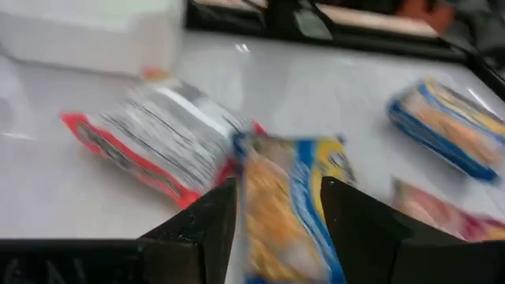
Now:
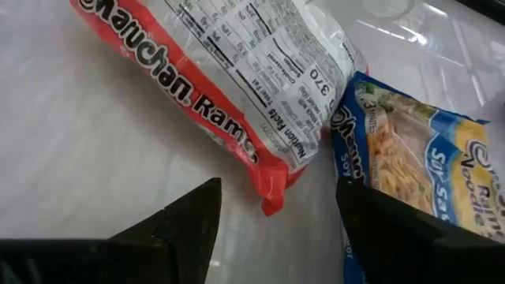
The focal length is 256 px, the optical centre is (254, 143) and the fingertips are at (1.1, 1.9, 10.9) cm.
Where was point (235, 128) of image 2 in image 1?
[164, 180]
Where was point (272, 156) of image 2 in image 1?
[187, 190]
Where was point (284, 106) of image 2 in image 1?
[187, 163]
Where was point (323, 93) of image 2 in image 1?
[210, 151]
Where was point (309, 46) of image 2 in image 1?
[197, 127]
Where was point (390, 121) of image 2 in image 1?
[263, 153]
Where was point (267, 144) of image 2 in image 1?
[184, 185]
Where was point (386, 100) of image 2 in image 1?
[256, 144]
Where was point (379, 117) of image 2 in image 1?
[253, 154]
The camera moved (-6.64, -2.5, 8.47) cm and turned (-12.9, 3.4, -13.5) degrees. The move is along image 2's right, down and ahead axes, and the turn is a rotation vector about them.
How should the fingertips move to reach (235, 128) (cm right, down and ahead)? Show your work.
Same point in image 1: (164, 180)
Lens distortion: small
Corrected for the turn = (164, 180) rotated by (12.9, -3.4, 13.5) degrees = (147, 98)
Parallax in x = 147 - 235 = -88 px
Pixels from centre = 147 - 254 = -107 px
Depth = (focal length * move right - pixels from centre * move ahead) / parallax = (256 * (-6.64) - (-107) * 8.47) / (-88) = (-1699.84 - (-906.29)) / (-88) = -793.55 / (-88) = 9.0 cm
Right of the camera = (x - centre x) * depth / focal length = (235 - 254) * 9.0 / 256 = -0.7 cm
Down from the camera = (y - centre y) * depth / focal length = (128 - 143) * 9.0 / 256 = -0.5 cm
From the fingertips = (right, down, depth) - fingertips = (-0.7, -0.5, 9.0) - (1.1, 1.9, 10.9) = (-1.8, -2.4, -1.9) cm
Between the fingers? no
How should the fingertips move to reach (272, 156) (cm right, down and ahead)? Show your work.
Same point in image 1: (187, 190)
Lens distortion: small
Corrected for the turn = (187, 190) rotated by (12.9, -3.4, 13.5) degrees = (169, 114)
Parallax in x = 169 - 272 = -103 px
Pixels from centre = 169 - 254 = -85 px
Depth = (focal length * move right - pixels from centre * move ahead) / parallax = (256 * (-6.64) - (-85) * 8.47) / (-103) = (-1699.84 - (-719.95)) / (-103) = -979.89 / (-103) = 9.5 cm
Right of the camera = (x - centre x) * depth / focal length = (272 - 254) * 9.5 / 256 = 0.7 cm
Down from the camera = (y - centre y) * depth / focal length = (156 - 143) * 9.5 / 256 = 0.5 cm
From the fingertips = (right, down, depth) - fingertips = (0.7, 0.5, 9.5) - (1.1, 1.9, 10.9) = (-0.4, -1.4, -1.4) cm
Between the fingers? maybe
